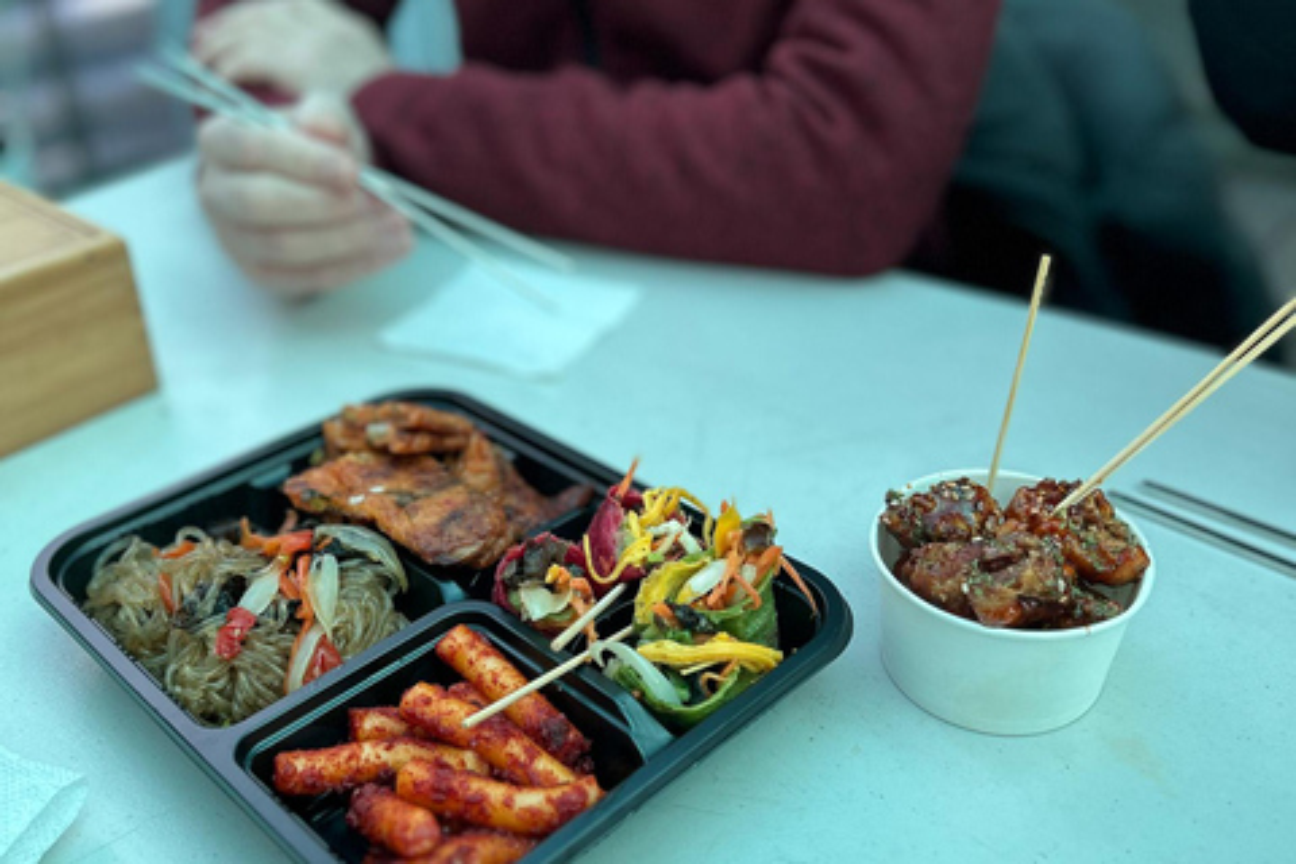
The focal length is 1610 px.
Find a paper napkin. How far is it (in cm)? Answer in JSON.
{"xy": [514, 319], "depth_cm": 78.7}
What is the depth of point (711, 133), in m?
0.800
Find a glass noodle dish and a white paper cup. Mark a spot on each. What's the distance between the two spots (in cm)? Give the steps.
Glass noodle dish: pixel (247, 611), depth ≈ 55.3 cm
White paper cup: pixel (992, 654), depth ≈ 51.4 cm
Difference in the image plane ≈ 24.8 cm
Depth difference = 55.3 - 51.4 = 3.9 cm
Total distance = √(difference in the image plane² + depth difference²) = √(24.8² + 3.9²) = 25.1 cm
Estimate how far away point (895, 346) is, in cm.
75.7
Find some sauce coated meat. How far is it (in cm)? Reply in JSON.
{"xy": [1013, 554], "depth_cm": 51.8}
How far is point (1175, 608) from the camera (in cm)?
58.4
